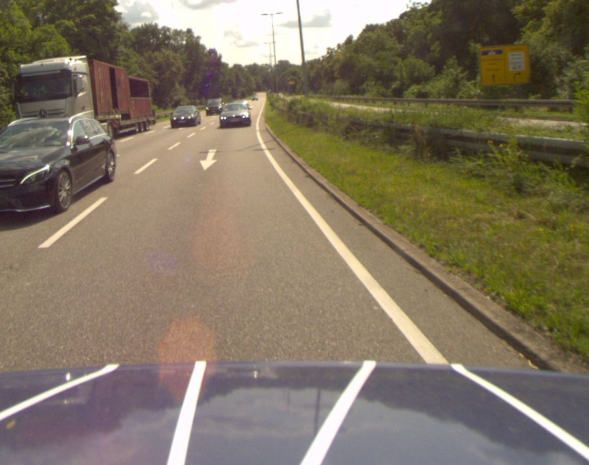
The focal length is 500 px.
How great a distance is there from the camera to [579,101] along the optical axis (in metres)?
5.47

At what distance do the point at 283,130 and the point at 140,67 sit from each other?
142 feet

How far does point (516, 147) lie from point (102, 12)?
45779mm

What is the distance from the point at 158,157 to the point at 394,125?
761 centimetres

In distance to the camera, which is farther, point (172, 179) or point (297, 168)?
point (297, 168)

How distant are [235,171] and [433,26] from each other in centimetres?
6606

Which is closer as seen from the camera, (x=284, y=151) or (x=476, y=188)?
(x=476, y=188)

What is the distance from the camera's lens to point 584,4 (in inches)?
1186

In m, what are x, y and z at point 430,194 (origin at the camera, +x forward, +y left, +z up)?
(7.83, -1.88, 0.61)

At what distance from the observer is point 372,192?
832 cm

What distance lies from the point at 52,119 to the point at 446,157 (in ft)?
48.3

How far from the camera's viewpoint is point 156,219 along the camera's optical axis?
286 inches

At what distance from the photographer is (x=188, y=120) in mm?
32027

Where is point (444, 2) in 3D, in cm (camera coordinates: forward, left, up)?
(6684, -1997, 3076)

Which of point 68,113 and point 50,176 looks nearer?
point 50,176

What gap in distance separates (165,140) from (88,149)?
47.8ft

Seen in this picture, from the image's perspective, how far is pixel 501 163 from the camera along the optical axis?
694cm

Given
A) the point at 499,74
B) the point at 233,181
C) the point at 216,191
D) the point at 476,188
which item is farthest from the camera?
the point at 499,74

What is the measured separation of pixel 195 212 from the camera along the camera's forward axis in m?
7.75

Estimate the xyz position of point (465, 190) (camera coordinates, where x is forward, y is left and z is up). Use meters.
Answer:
(7.79, -2.35, 0.66)

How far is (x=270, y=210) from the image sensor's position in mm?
7782

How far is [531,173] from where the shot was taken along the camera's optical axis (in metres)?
7.18

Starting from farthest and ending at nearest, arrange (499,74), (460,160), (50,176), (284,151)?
(499,74) → (284,151) → (460,160) → (50,176)
